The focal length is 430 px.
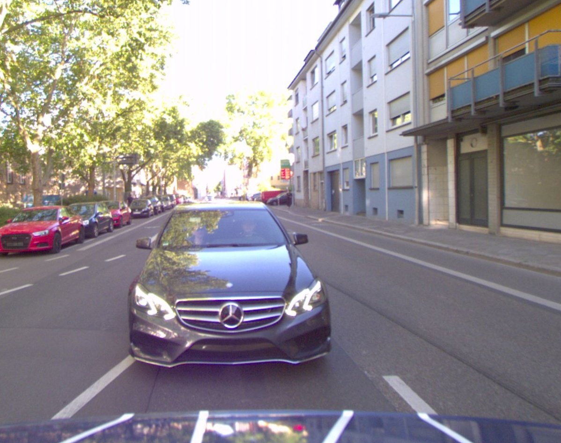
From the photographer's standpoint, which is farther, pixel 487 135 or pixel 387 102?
pixel 387 102

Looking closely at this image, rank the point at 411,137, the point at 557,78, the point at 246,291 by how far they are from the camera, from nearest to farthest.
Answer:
1. the point at 246,291
2. the point at 557,78
3. the point at 411,137

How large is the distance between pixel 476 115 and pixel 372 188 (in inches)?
467

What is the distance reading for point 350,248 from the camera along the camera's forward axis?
13.3 meters

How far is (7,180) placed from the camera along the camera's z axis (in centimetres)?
4519

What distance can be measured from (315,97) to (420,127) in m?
18.3

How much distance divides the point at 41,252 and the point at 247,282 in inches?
375

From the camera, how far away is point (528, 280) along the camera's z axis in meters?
9.10

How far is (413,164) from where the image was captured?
1945 centimetres

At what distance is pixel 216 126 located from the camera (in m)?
46.6

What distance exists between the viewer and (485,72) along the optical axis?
14602 mm

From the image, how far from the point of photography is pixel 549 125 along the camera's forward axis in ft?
40.4

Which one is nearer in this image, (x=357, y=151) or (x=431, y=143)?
(x=431, y=143)

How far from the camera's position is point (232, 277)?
4046 mm

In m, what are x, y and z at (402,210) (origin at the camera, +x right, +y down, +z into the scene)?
(5.24, -0.57, 20.69)

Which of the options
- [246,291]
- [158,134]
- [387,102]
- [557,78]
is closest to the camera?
[246,291]

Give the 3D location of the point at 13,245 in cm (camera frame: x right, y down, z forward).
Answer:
(-737, 69, 1063)

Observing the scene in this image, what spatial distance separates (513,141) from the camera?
1403cm

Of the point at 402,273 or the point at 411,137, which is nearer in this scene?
the point at 402,273

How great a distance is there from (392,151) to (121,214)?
45.2 ft

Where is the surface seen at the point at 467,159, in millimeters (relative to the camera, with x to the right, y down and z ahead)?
(6076, -2139, 15745)

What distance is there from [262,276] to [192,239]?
5.85 ft

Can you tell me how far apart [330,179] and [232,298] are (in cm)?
3002
